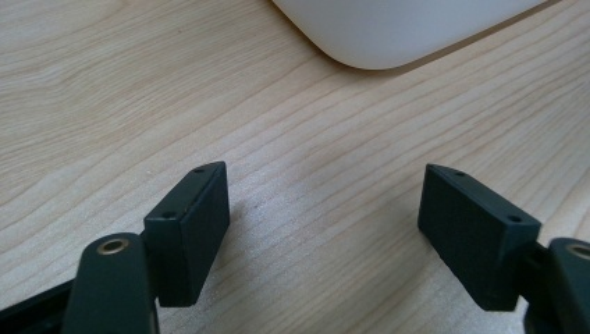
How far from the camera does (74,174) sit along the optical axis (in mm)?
113

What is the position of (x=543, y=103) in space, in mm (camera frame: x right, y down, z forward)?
(111, -28, 133)

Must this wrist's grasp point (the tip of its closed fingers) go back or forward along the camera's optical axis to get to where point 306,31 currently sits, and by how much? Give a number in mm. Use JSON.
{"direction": "forward", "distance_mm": 24}

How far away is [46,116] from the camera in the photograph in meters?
0.13

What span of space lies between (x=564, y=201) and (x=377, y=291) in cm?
7.9

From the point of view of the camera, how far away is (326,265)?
99 millimetres

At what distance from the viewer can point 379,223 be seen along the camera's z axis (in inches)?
4.17

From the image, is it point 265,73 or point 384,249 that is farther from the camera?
point 265,73

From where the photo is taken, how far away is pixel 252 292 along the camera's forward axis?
9.4 cm

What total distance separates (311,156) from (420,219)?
0.150 feet

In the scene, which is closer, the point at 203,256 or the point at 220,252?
the point at 203,256

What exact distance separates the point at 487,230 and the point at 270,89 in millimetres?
101

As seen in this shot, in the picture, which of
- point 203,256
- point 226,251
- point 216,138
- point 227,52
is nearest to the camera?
point 203,256

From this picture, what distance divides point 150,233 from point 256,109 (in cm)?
7.8

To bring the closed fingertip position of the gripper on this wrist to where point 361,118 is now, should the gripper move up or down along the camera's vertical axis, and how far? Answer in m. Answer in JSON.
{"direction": "up", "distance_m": 0.028}

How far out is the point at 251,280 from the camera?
9.6 cm

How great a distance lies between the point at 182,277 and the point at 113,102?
0.327 ft

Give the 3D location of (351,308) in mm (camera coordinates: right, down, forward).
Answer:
(17, 43, 92)

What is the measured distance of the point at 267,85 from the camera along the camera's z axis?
0.14 meters

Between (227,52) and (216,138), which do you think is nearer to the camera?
(216,138)

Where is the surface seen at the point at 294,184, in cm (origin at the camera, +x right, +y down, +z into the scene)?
(0.0, 0.6, 11.3)

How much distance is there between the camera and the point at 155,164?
11.6cm

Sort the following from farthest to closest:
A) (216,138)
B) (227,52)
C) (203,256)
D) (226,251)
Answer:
(227,52) > (216,138) > (226,251) > (203,256)

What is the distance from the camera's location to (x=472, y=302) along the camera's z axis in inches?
3.67

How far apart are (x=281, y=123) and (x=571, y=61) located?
0.478ft

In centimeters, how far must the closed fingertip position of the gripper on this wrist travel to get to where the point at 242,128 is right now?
4.1

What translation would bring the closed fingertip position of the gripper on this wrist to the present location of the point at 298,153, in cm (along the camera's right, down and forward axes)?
(-0.8, -1.3, 0.6)
